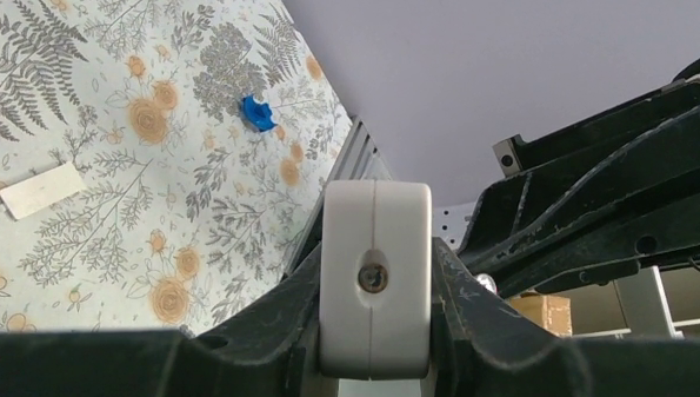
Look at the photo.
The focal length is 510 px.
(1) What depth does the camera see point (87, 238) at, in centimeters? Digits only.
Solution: 42.3
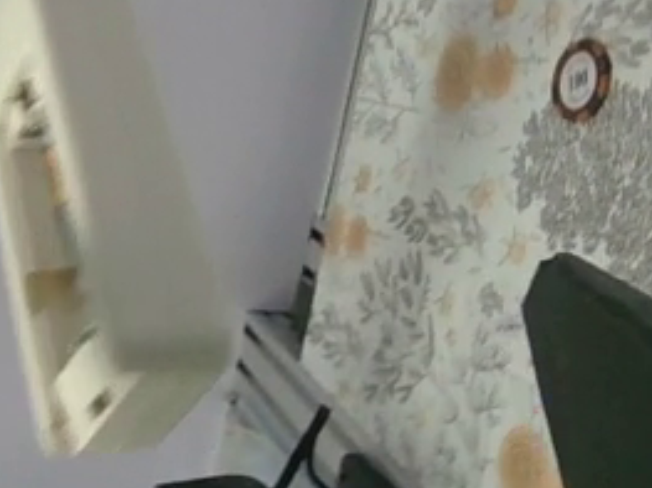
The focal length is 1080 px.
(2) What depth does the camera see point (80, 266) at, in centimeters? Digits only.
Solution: 15.8
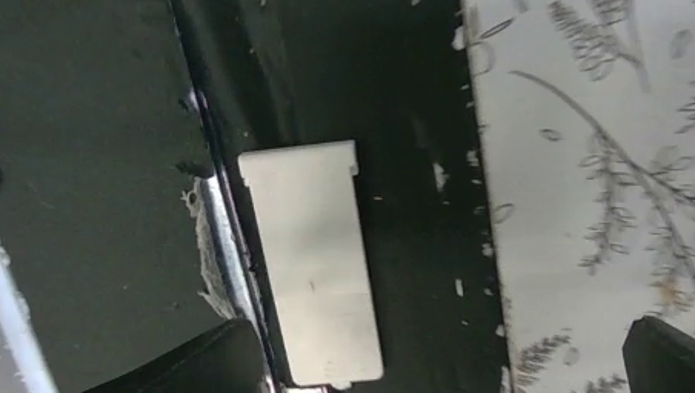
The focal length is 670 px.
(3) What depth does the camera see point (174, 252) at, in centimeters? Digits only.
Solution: 16.8
